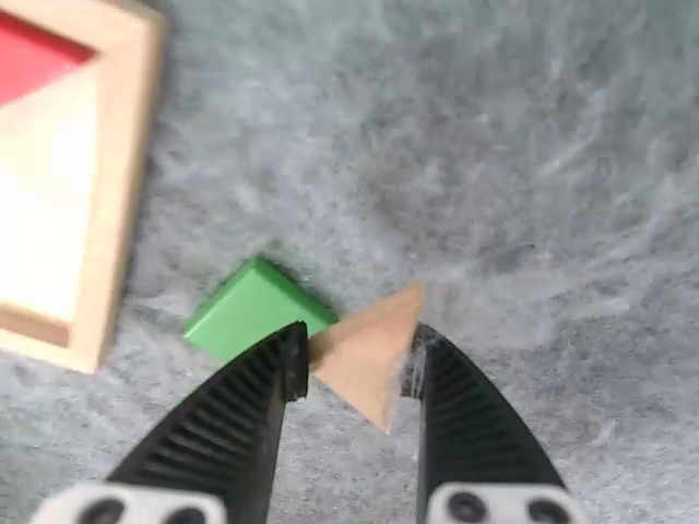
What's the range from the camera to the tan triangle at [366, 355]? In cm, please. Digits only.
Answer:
11.6
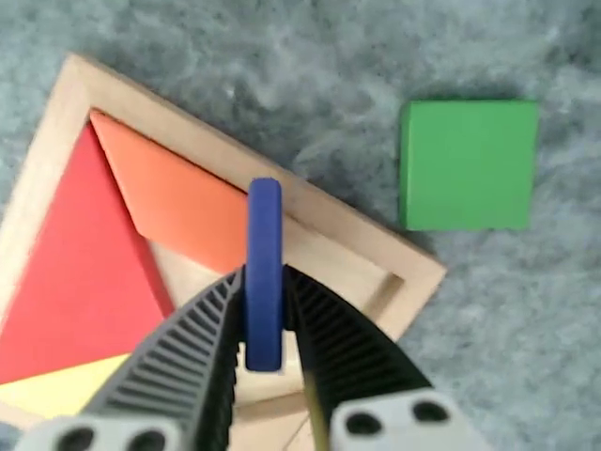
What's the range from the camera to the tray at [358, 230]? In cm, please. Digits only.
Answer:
12.4
